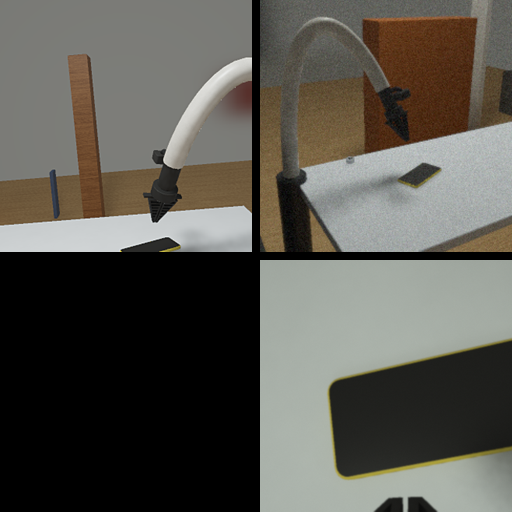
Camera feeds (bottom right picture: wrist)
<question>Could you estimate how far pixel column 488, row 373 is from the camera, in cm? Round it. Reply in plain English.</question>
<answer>The estimated depth of pixel column 488, row 373 from the camera is 23cm.</answer>
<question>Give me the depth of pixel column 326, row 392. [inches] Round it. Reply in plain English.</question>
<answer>In this image, the depth of pixel column 326, row 392 is roughly 11in.</answer>
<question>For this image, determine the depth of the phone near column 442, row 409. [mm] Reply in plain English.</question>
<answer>The camera sees the phone near column 442, row 409 at a depth of 236mm.</answer>
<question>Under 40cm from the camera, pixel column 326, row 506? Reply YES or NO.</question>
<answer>YES.</answer>
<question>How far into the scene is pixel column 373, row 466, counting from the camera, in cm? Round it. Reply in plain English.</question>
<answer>Relative to the camera, pixel column 373, row 466 sits at a depth of 24cm.</answer>
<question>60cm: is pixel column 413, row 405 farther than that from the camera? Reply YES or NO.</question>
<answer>NO.</answer>
